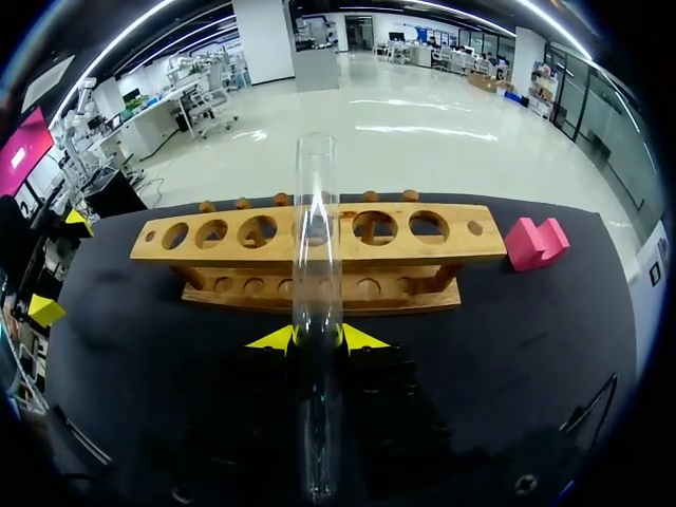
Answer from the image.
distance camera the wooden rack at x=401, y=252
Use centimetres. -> Close to 9.7cm.
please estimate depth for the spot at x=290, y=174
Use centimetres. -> I'd say 161.5cm.
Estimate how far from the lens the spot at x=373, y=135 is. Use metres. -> It's about 1.891m away.
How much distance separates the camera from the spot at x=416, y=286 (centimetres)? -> I'd say 16.0cm.
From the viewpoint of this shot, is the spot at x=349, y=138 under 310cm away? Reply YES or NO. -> YES
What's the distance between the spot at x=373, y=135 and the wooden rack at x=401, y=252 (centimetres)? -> Straight line: 212.0cm.
